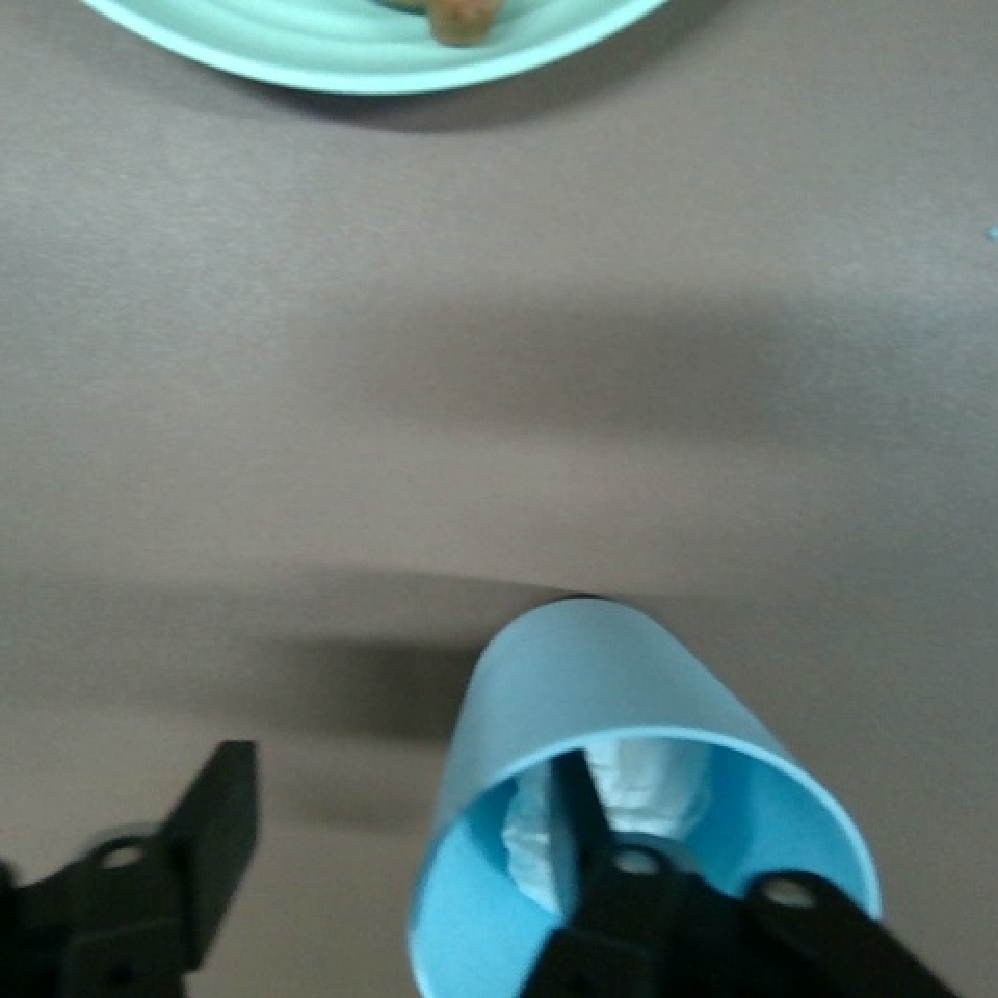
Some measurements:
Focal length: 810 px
[request] right shift needed to reach the sky-blue cup @ x=581, y=674? (yes/no)
[reply] Yes.
[request] In the tool frame, what's the up-or-down component of the offset to the sky-blue cup @ x=581, y=674 from the tool axis? Write numbers in words.
[reply] Up three centimetres.
[request] What's the z-distance of the sky-blue cup @ x=581, y=674 from the camera? Write numbers in words.
[reply] Fifteen centimetres.
